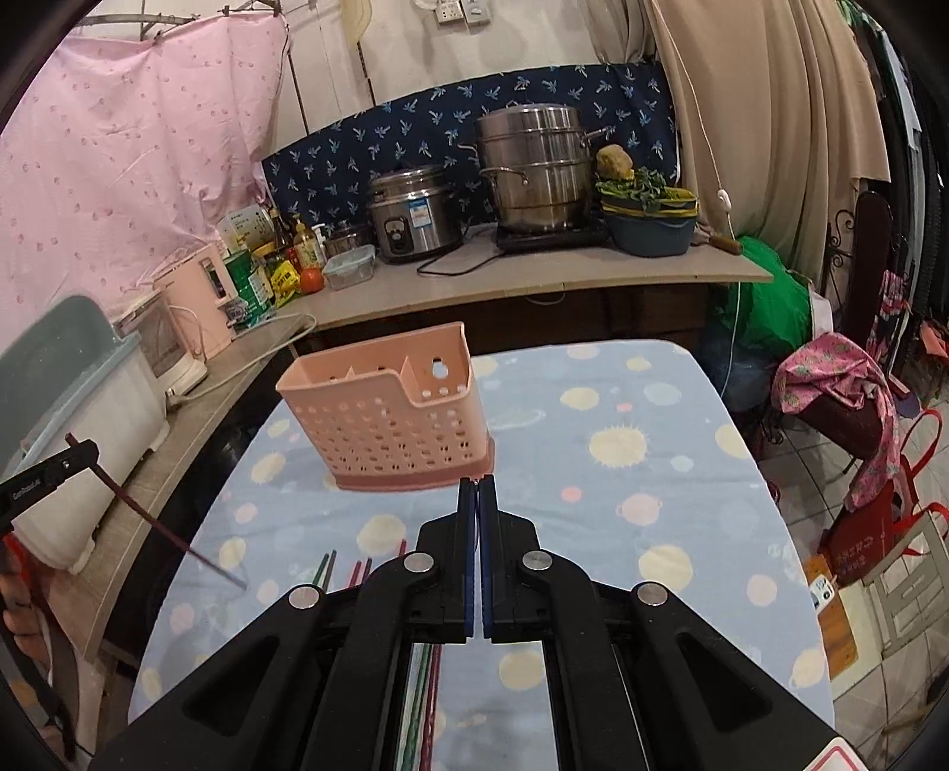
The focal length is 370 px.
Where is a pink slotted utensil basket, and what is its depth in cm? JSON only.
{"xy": [386, 427], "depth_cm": 33.5}
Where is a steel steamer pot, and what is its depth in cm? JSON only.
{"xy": [537, 172], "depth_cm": 72.2}
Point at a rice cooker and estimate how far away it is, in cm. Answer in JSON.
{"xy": [413, 217], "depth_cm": 88.9}
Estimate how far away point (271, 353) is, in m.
0.635
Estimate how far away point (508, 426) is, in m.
0.430
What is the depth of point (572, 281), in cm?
67.4
